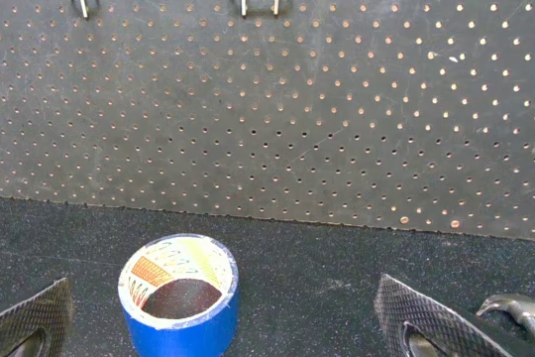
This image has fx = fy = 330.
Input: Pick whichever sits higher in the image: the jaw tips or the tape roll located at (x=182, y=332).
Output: The jaw tips
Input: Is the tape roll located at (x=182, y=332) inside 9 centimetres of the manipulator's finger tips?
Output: No
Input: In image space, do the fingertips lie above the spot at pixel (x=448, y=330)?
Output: Yes
